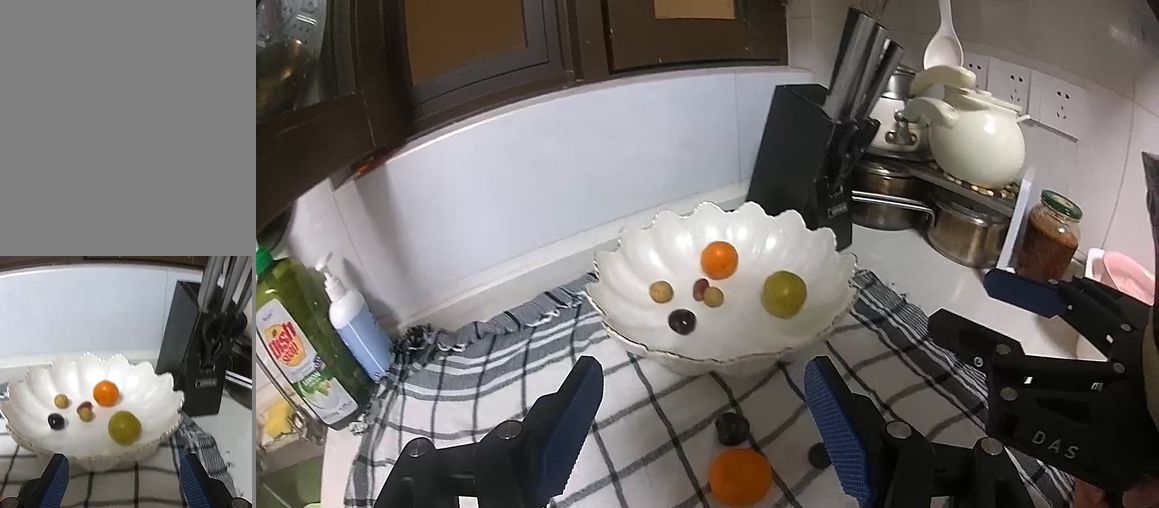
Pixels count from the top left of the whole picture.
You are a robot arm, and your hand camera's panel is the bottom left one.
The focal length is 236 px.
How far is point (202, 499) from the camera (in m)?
0.08
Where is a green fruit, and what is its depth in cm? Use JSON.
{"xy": [124, 427], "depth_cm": 32.5}
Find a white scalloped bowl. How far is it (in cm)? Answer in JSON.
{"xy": [30, 395], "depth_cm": 39.8}
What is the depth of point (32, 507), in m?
0.07
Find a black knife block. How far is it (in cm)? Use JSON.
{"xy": [197, 360], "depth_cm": 37.6}
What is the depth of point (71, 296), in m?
0.45
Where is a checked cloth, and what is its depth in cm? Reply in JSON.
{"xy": [121, 498], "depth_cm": 27.2}
